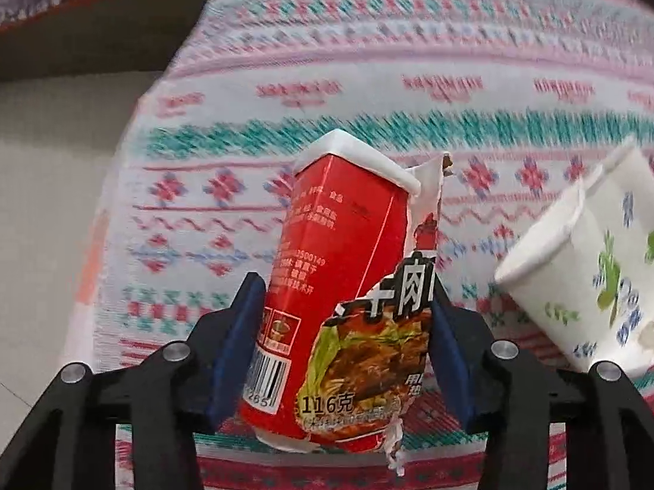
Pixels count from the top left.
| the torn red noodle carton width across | 1.8 inches |
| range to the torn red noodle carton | 3.5 inches |
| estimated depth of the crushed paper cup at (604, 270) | 4.3 inches |
